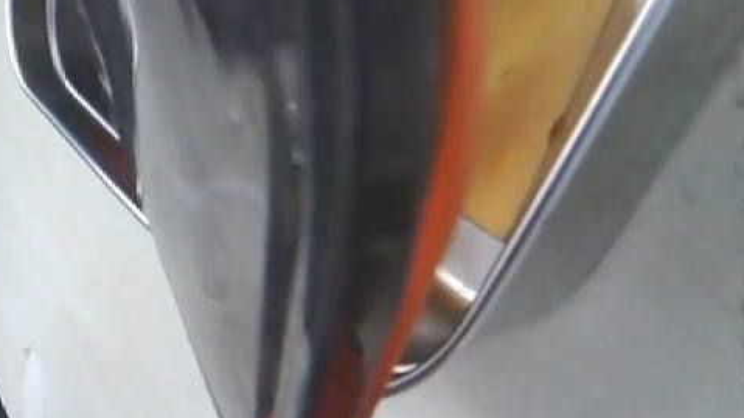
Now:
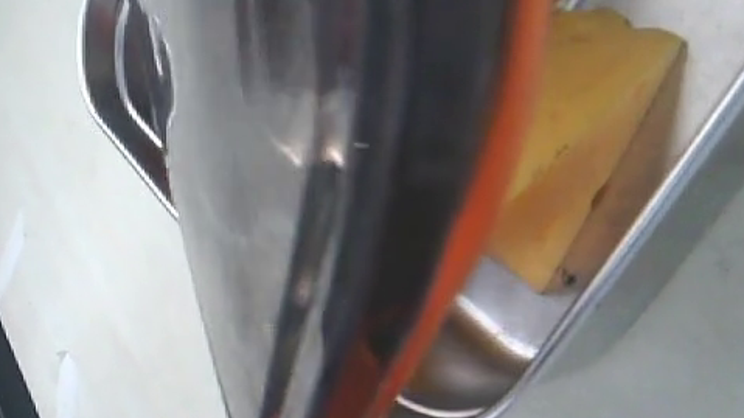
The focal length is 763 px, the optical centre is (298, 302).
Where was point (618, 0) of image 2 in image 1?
out of view
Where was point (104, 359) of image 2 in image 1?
[68, 353]
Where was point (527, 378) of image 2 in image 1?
[469, 322]
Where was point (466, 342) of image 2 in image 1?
[424, 302]
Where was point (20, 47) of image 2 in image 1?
out of view
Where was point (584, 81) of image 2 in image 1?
[527, 5]
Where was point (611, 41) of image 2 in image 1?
out of view
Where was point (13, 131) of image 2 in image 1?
out of view
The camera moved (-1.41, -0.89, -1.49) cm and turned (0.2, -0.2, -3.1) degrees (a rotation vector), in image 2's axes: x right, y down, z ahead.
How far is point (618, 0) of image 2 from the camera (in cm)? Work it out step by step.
In image 1: out of view, so can't triangulate
Depth by eye ≈ 19.6 cm
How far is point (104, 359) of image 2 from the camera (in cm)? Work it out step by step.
In image 1: (68, 353)
Lens distortion: small
Corrected for the turn = (68, 353) rotated by (-0.2, 0.2, 3.1) degrees = (68, 343)
Parallax in x = 68 − 104 = -36 px
Pixels from centre = 68 − 298 = -230 px
Depth = (focal length × move right − pixels from centre × move ahead) / parallax = (763 × (-1.41) − (-230) × (-1.49)) / (-36) = (-1075.83 − 342.7) / (-36) = -1418.53 / (-36) = 39.4 cm
